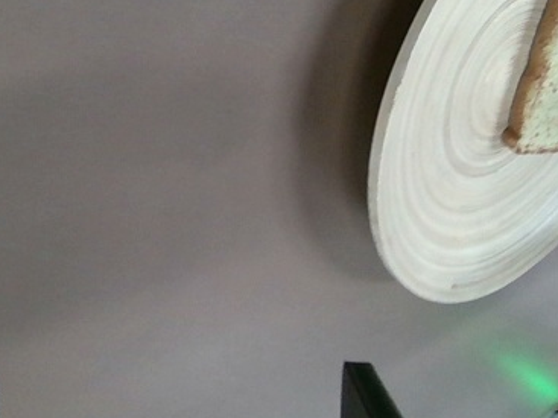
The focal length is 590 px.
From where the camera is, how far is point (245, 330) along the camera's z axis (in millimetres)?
386

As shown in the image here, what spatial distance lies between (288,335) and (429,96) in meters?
0.18

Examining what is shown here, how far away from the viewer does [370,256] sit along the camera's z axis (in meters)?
0.43

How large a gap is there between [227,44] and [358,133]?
0.12 metres

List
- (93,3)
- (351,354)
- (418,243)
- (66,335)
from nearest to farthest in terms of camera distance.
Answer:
(93,3) → (66,335) → (418,243) → (351,354)

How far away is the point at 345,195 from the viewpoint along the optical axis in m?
0.38

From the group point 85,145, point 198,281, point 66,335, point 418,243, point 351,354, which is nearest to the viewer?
point 85,145

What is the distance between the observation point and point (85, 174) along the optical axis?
26.0 cm

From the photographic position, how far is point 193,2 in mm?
252

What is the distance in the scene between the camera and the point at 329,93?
32.9 centimetres

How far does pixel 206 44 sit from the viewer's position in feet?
0.87

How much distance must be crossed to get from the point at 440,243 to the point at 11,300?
28.1cm

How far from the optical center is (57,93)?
23.3cm

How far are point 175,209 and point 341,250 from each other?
14.3 cm

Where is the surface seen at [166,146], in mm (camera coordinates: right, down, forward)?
(-54, -30, 280)

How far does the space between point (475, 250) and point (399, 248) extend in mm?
105

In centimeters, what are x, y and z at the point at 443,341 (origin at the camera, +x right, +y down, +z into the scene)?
(14.8, 12.0, 56.9)

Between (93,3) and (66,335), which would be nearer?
(93,3)

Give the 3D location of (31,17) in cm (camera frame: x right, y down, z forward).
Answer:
(-9.5, -7.4, 21.3)

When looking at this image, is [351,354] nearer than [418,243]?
No

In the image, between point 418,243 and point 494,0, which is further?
point 418,243

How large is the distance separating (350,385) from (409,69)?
194mm

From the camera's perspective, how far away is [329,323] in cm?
44.0
